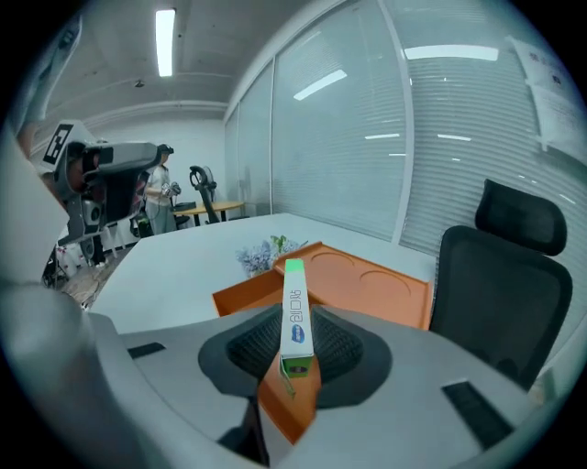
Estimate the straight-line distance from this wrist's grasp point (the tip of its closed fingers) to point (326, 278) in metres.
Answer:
0.12

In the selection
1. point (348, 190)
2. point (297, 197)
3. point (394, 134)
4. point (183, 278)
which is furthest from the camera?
point (297, 197)

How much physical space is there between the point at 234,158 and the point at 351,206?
7.827ft

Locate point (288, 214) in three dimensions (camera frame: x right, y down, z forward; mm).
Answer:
(-47, -152, 1077)

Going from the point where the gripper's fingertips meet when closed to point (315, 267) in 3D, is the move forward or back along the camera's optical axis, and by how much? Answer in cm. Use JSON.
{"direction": "forward", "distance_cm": 13.6}

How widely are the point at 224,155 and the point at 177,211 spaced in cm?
230.9

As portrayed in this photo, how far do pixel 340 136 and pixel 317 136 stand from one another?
0.565ft

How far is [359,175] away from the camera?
60.6cm

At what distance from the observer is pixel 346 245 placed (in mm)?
527

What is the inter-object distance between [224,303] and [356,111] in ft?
2.93

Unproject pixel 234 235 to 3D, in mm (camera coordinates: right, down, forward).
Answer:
(-272, 8, 597)

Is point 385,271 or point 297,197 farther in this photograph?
point 297,197

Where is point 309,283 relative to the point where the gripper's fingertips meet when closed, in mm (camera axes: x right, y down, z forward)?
(30, 22, 95)

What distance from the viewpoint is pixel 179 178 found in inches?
99.73

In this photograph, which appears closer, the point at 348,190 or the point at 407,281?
the point at 407,281

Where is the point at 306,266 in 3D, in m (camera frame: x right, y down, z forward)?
(0.022, 0.058, 0.245)

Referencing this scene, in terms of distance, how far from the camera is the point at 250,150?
156.2cm

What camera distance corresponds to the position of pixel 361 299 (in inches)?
6.68

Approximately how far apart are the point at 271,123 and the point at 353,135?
0.89 metres

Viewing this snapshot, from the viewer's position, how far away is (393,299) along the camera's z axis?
0.530ft

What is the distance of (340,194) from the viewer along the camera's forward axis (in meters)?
0.72

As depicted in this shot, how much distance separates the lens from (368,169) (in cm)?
56.6

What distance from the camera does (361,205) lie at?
2.088 ft

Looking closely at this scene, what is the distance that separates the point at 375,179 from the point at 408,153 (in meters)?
0.18

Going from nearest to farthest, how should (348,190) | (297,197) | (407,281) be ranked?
(407,281)
(348,190)
(297,197)

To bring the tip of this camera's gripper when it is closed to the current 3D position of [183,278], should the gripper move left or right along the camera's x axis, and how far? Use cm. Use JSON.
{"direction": "left", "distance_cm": 27.6}

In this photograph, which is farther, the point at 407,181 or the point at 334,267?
the point at 407,181
